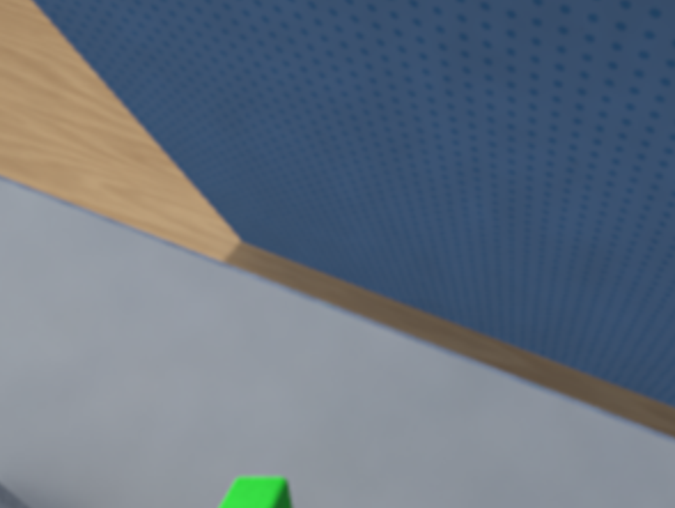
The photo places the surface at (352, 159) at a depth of 28.3 inches.
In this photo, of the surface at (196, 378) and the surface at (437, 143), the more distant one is the surface at (437, 143).
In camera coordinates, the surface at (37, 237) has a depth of 11.3 inches.
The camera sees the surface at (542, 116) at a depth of 19.4 inches.
